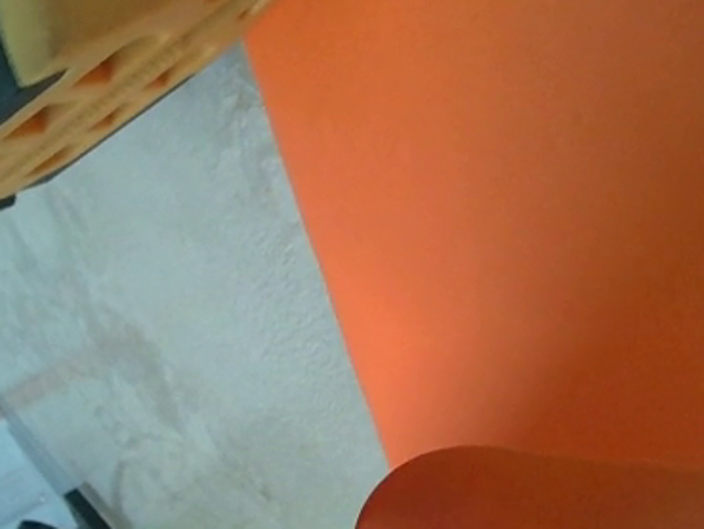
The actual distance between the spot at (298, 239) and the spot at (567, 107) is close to 64mm.
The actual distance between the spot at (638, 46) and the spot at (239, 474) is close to 178mm.
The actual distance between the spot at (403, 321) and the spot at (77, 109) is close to 55mm.
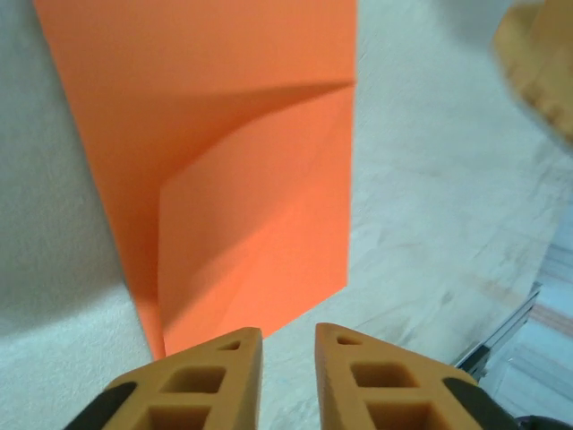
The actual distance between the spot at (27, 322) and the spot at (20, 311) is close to 4mm.
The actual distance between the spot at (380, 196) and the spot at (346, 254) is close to 33mm.
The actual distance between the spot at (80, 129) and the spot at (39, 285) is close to 40mm.
